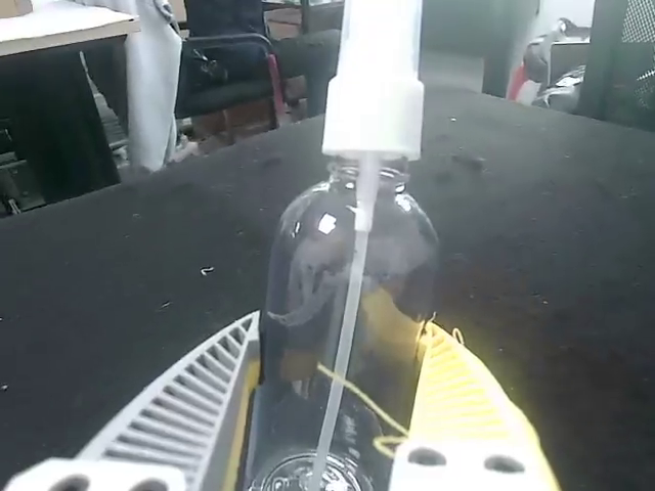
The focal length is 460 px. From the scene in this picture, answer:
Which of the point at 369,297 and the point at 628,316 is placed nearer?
the point at 369,297

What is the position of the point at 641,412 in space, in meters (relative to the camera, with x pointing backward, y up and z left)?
(-0.168, -0.063, -0.118)

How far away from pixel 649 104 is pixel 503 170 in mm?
362

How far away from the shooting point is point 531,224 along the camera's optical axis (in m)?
0.27

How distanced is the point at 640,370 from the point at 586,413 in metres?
0.03

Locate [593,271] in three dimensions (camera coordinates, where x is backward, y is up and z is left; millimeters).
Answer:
(-231, -16, -137)

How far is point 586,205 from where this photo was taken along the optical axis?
27.9 centimetres

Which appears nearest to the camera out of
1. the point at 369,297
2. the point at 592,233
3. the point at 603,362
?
the point at 369,297

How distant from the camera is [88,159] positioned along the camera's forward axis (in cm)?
102.8

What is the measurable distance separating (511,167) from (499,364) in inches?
6.94

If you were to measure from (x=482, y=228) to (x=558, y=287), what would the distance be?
5.6cm

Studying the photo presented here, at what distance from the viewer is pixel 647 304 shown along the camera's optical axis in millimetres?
212

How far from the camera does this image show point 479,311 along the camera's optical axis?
21.4 centimetres

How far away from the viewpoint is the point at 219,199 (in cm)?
31.1

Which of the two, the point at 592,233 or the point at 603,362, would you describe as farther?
the point at 592,233

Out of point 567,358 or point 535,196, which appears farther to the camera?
point 535,196

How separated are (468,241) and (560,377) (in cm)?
9.1

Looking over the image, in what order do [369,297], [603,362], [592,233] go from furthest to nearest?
[592,233] > [603,362] > [369,297]

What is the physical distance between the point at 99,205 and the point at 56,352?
13.1 cm

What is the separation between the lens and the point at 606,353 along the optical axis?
0.626 feet

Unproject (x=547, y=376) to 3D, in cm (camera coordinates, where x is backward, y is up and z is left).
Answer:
(-18.4, -5.4, -9.1)

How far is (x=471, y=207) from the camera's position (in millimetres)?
284

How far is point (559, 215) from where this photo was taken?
0.27 m
